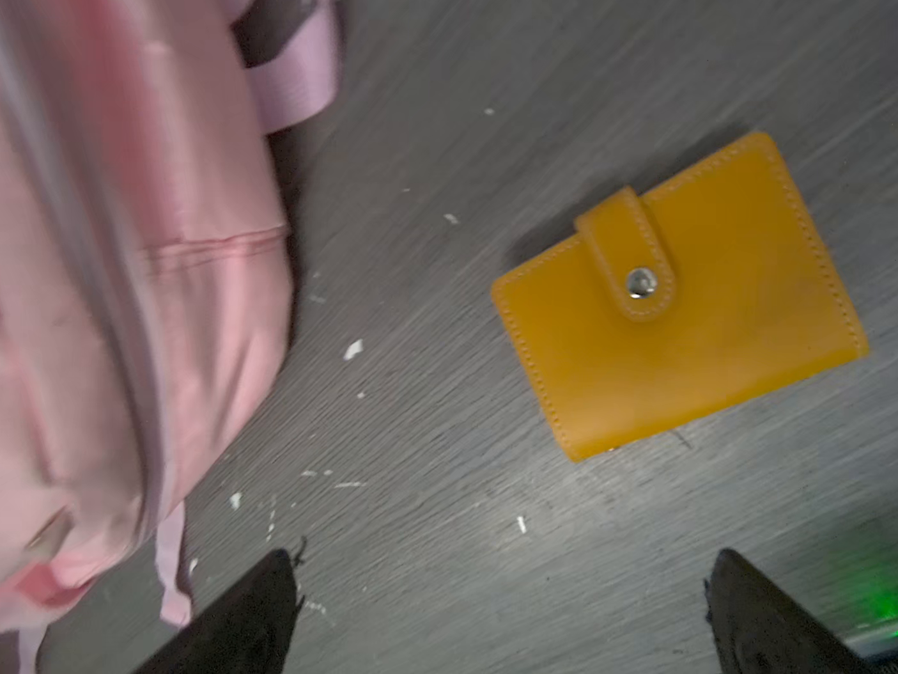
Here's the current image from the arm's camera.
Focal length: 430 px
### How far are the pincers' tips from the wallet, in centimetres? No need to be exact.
9 cm.

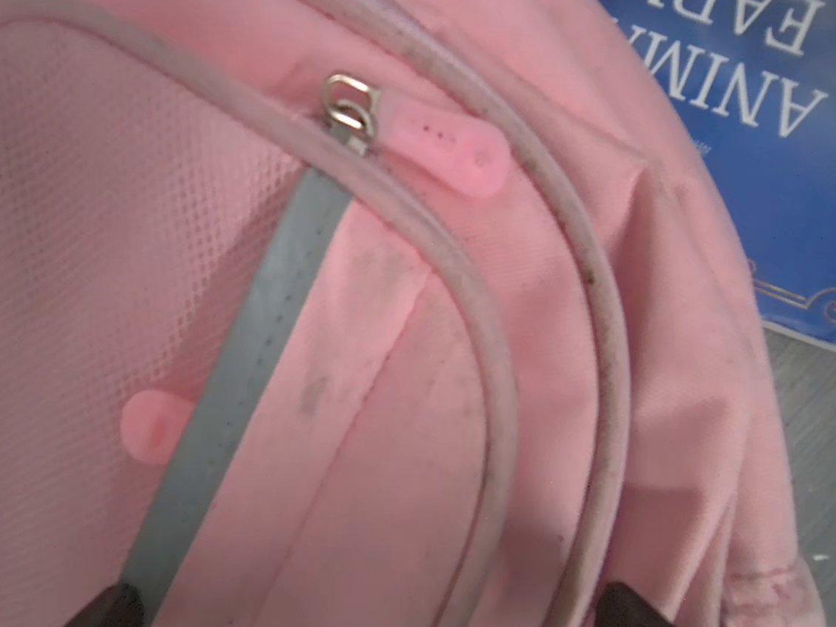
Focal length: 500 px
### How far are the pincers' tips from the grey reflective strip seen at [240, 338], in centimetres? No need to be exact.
5 cm.

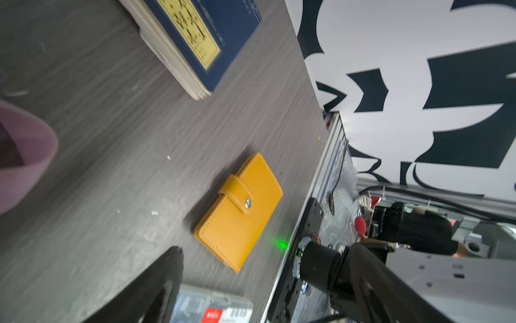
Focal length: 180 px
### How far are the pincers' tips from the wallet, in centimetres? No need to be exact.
10 cm.

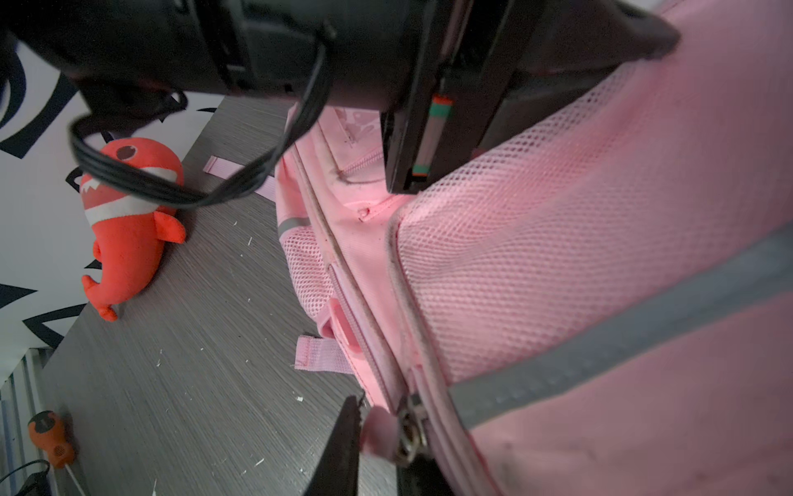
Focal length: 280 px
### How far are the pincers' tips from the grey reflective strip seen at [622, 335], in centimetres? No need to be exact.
7 cm.

